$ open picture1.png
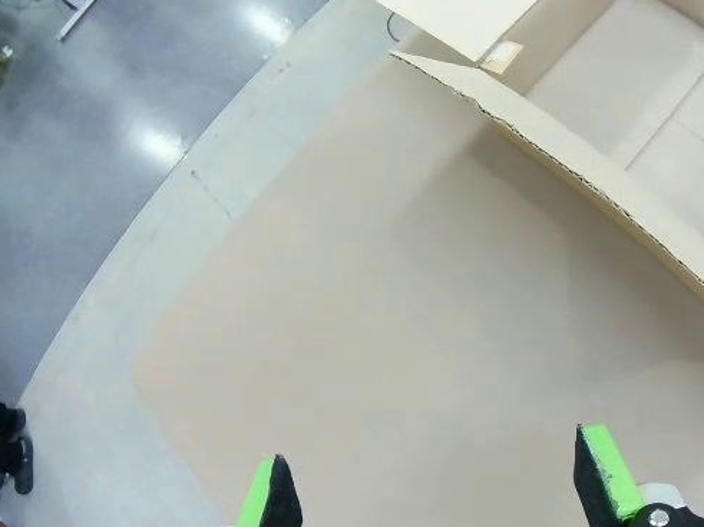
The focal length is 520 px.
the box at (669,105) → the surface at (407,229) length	0.29 m.
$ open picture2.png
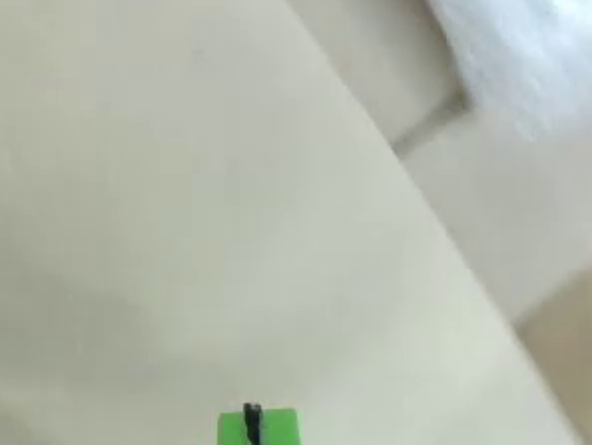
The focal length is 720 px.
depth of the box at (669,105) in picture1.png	0.42 m.
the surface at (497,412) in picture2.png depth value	0.23 m.
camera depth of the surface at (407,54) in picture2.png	0.29 m.
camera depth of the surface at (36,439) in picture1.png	1.90 m.
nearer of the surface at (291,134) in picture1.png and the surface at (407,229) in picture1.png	The surface at (407,229) in picture1.png.
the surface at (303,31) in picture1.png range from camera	1.76 m.
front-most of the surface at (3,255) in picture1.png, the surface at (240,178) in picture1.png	The surface at (240,178) in picture1.png.
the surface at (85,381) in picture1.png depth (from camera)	1.83 m.
